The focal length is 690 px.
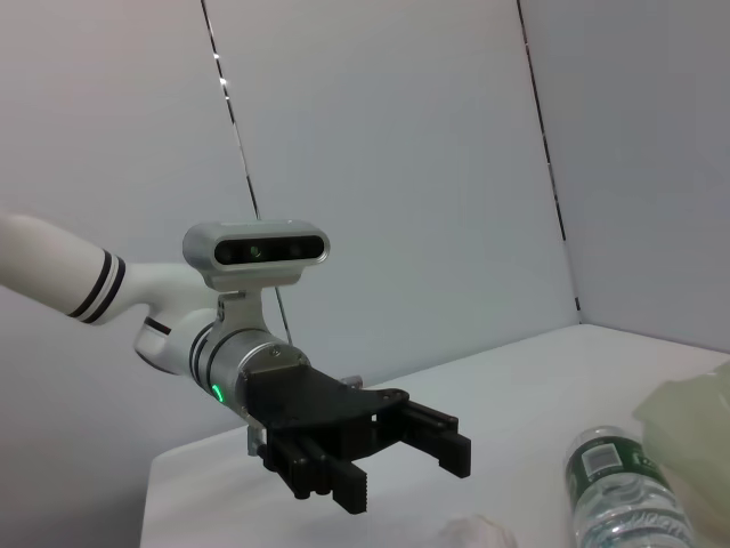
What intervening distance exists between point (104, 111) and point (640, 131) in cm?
62.5

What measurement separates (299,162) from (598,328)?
0.464m

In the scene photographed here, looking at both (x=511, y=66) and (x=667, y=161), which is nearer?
(x=667, y=161)

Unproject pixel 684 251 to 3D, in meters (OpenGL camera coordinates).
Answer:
(0.339, 0.026, -0.756)

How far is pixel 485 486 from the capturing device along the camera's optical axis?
22.01 inches

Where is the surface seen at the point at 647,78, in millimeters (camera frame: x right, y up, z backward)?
(295, 212, -748)

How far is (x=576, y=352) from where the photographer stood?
2.839ft

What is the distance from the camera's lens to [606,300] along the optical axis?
0.931 meters

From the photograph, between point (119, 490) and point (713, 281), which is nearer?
point (713, 281)

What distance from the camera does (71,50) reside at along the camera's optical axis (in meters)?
0.821

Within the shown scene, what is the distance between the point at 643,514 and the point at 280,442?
7.55 inches

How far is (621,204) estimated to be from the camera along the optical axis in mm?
846

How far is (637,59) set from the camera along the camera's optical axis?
75.5 centimetres

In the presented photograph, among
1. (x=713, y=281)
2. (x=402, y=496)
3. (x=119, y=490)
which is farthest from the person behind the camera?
(x=119, y=490)

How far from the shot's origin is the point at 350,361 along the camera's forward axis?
3.064 feet

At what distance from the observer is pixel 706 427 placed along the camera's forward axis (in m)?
0.499

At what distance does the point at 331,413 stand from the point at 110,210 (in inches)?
22.97

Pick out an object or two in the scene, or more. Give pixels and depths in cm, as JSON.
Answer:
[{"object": "bottle", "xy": [622, 497], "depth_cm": 37.4}, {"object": "fruit plate", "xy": [689, 422], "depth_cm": 50.1}]
